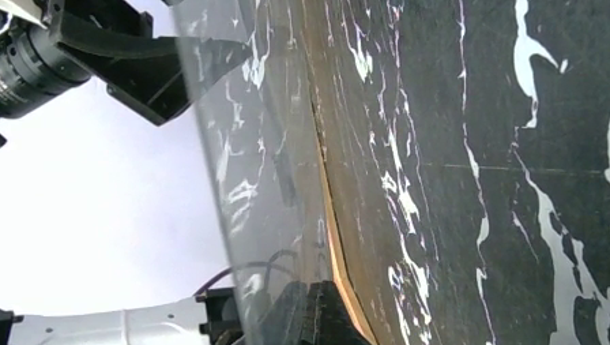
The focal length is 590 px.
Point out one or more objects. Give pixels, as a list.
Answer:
- clear pane (230, 134)

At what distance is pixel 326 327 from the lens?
0.10 metres

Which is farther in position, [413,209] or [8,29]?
[8,29]

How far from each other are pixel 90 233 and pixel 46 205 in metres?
0.07

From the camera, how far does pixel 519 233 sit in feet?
0.39

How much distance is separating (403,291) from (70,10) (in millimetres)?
297

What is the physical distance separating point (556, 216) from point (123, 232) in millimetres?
878

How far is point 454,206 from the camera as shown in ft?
0.51

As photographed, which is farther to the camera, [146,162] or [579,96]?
[146,162]

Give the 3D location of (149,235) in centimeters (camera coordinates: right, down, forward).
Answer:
(-24.1, 9.9, 92.7)

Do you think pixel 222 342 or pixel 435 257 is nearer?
pixel 435 257

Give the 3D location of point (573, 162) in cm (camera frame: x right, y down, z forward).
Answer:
(4.3, -0.2, 9.2)

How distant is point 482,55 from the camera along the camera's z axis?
11.5 cm

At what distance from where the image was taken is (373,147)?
9.16 inches

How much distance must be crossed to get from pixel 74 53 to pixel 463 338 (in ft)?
0.98

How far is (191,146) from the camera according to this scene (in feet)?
2.88

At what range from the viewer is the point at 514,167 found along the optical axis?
11.4 centimetres

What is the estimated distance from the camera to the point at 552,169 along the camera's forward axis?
100mm
